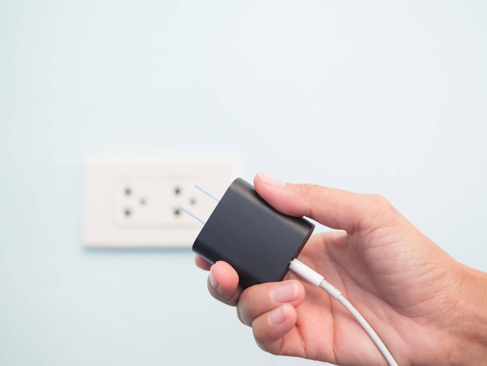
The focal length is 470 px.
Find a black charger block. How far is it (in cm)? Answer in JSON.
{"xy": [251, 235], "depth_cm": 24.8}
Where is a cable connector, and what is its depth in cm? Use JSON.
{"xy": [313, 277], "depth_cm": 25.7}
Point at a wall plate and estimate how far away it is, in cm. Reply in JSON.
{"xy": [150, 198], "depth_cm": 31.3}
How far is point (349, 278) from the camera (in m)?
0.30
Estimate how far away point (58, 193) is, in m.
0.32
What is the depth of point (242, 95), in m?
0.32
